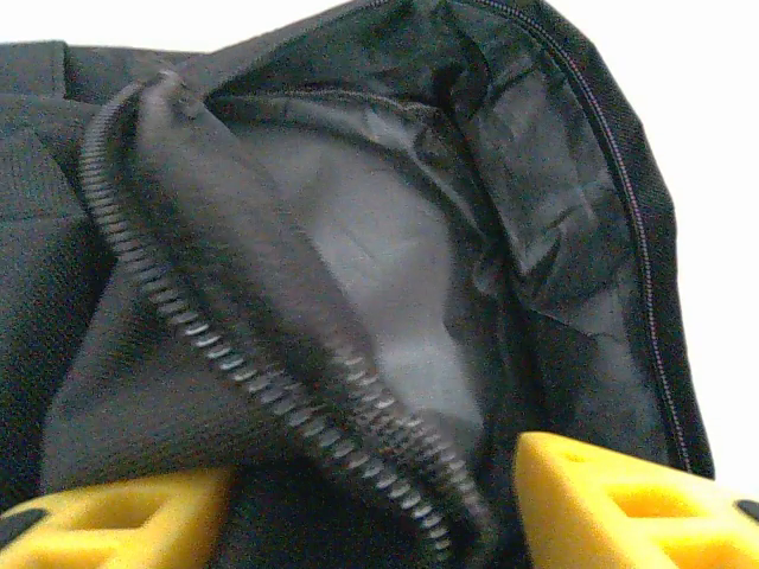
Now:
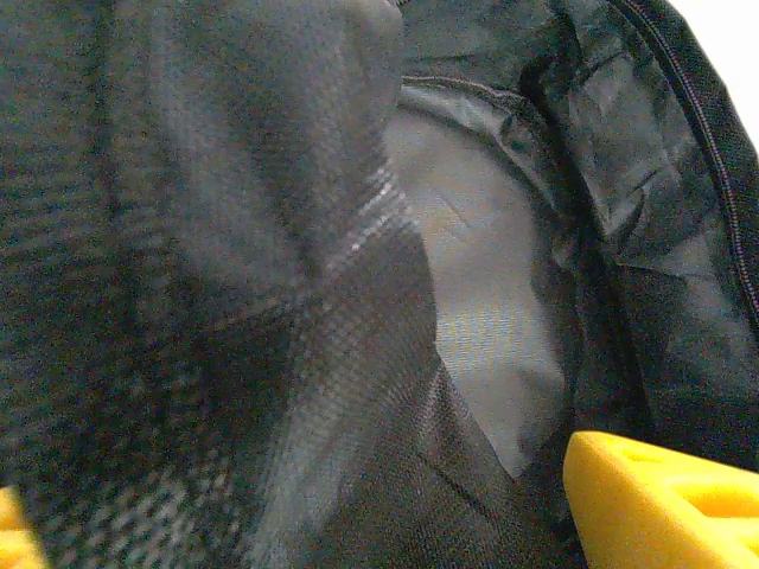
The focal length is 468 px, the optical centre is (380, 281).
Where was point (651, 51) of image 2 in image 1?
[563, 73]
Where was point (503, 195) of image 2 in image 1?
[417, 221]
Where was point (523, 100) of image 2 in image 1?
[436, 111]
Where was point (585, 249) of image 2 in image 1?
[506, 276]
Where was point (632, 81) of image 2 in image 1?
[545, 105]
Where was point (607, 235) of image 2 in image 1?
[524, 273]
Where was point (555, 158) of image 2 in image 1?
[473, 177]
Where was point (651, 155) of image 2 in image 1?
[566, 192]
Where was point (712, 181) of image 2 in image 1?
[627, 227]
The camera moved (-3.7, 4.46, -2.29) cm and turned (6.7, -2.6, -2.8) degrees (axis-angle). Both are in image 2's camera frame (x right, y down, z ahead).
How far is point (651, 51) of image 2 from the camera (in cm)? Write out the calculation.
Match in image 1: (563, 73)
Lens distortion: small
With the camera's turn undone = (563, 73) rotated by (-6.7, 2.6, 2.8) degrees = (588, 142)
Disparity in y = 142 - 51 = 91 px
Pixels from centre = 142 - 281 = -139 px
Depth = (focal length * move down - pixels from centre * move ahead) / disparity = (468 * 4.46 - (-139) * (-2.29)) / 91 = (2087.28 - 318.31) / 91 = 1768.97 / 91 = 19.4 cm
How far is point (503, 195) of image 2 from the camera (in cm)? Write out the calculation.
Match in image 1: (417, 221)
Lens distortion: small
With the camera's turn undone = (417, 221) rotated by (-6.7, 2.6, 2.8) degrees = (440, 278)
Disparity in y = 278 - 195 = 83 px
Pixels from centre = 278 - 281 = -3 px
Depth = (focal length * move down - pixels from centre * move ahead) / disparity = (468 * 4.46 - (-3) * (-2.29)) / 83 = (2087.28 - 6.87) / 83 = 2080.41 / 83 = 25.1 cm
